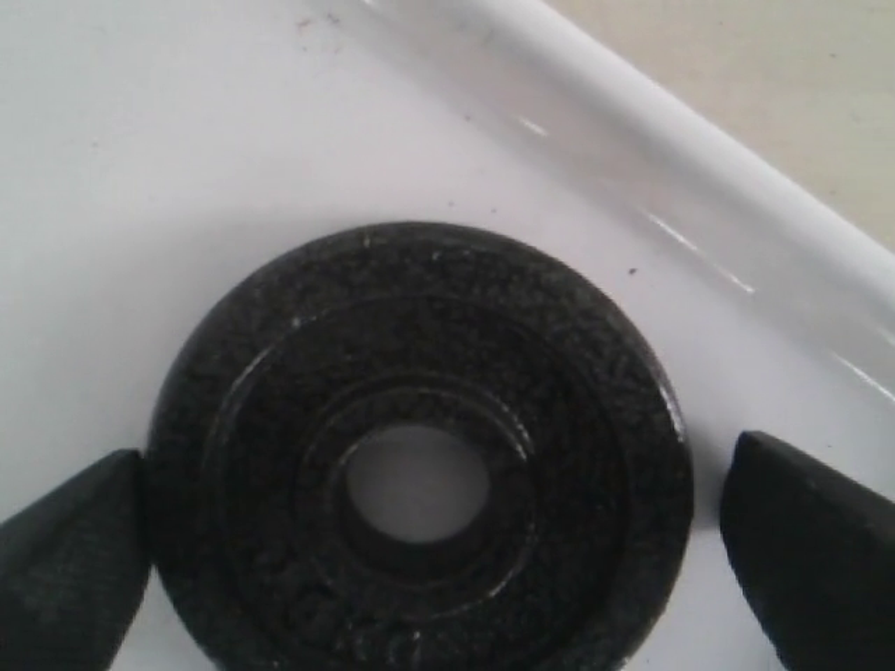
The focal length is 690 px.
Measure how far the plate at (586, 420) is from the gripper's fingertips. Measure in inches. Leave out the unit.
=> 1.1
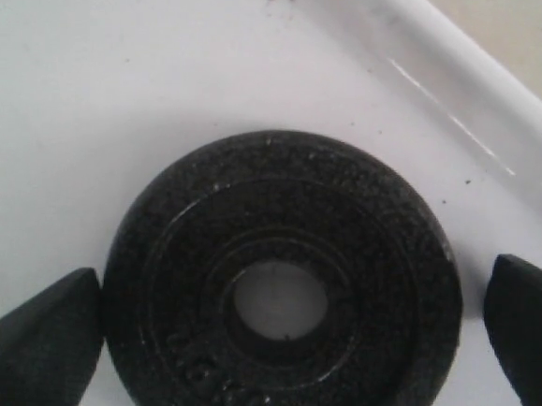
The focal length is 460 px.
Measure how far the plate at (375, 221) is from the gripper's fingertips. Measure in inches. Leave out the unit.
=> 1.1
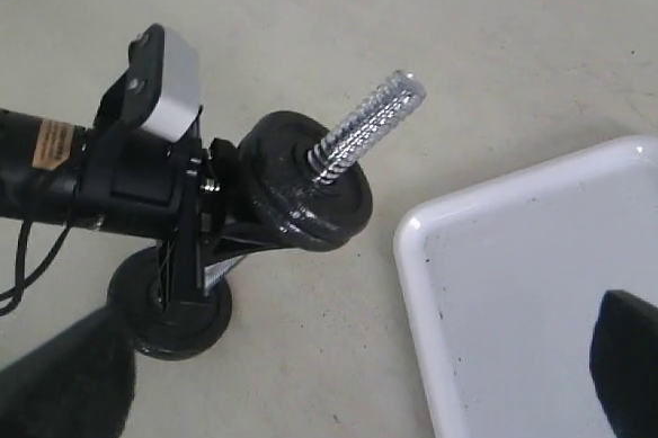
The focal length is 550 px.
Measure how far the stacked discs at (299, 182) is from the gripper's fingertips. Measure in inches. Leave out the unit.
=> 6.9
